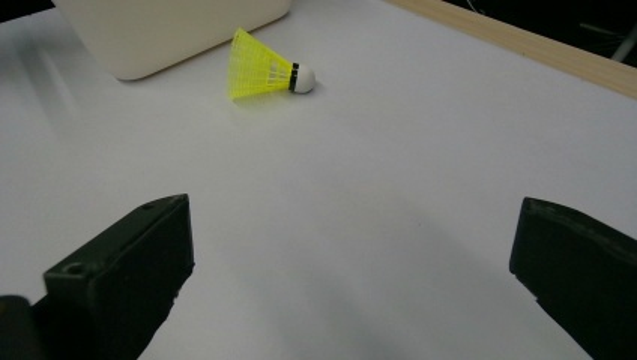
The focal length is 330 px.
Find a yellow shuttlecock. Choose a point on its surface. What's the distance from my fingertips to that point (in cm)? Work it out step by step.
Where the fingertips would meet: pixel (343, 198), depth ~ 11.2 cm
Yellow shuttlecock: pixel (262, 72), depth ~ 31.0 cm
Ahead = object depth - fingertip depth = 31.0 - 11.2 = 19.8 cm
Right of the fingertips ~ -6.2 cm
Down from the fingertips ~ -10.8 cm
Straight-line distance = sqrt(ahead**2 + right**2 + down**2) = sqrt(19.8**2 + (-6.2)**2 + (-10.8)**2) = 23.4 cm
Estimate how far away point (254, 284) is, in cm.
20.8
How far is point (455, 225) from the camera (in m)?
0.220
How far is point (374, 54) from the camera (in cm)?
36.4
